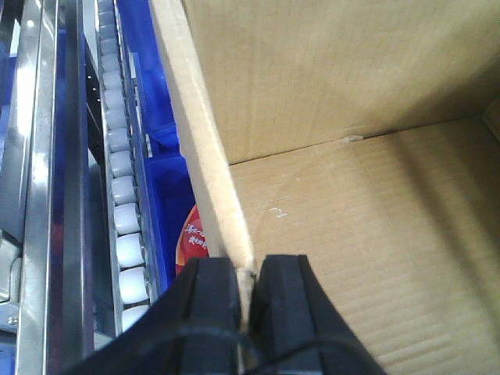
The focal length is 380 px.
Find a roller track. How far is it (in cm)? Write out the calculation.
Position in the image: (125, 227)
Endpoints: (106, 167), (143, 165)
Apparent size = √((143 − 106)² + (167 − 165)²) = 37 px
Physical size ≈ 4.4 cm
Depth = focal length × physical size ÷ apparent size = 380 × 4.4 ÷ 37 = 45.2 cm
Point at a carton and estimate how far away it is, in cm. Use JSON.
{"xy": [351, 117], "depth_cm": 34.1}
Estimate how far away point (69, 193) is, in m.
0.42
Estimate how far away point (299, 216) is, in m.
0.33
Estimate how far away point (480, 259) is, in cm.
31.8
